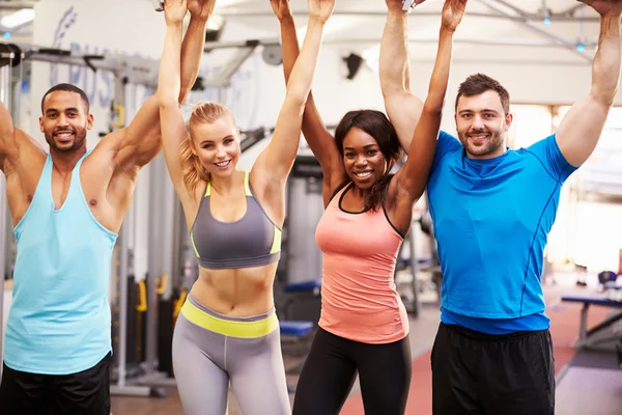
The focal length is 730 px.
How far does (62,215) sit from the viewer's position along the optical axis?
2.37m

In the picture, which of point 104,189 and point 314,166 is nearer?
point 104,189

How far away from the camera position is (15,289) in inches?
96.0

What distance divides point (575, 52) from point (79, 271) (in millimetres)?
9929

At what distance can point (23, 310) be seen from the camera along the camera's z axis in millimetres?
2398

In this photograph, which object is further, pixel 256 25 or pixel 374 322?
pixel 256 25

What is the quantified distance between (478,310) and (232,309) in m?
0.74

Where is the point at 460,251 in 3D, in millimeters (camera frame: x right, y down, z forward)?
(437, 129, 2133)

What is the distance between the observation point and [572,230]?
14.9 metres

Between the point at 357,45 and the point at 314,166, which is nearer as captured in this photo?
the point at 314,166

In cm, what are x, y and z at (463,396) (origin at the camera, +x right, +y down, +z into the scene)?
(45, 55, 214)

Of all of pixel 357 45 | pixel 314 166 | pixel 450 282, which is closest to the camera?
pixel 450 282

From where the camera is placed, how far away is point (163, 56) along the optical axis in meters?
2.44

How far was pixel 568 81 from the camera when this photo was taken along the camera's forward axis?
11.1 metres

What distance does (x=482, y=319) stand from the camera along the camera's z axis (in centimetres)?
212

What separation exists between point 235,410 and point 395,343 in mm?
2244

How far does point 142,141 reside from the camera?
247cm

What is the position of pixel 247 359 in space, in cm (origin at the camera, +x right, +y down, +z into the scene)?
(-20, 47, 224)

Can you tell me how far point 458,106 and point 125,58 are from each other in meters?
2.74

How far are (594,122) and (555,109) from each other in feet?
34.5

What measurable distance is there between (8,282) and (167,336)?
1075mm

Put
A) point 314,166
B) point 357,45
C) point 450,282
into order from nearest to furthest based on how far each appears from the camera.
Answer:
point 450,282
point 314,166
point 357,45

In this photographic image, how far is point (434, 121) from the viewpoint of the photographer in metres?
2.17
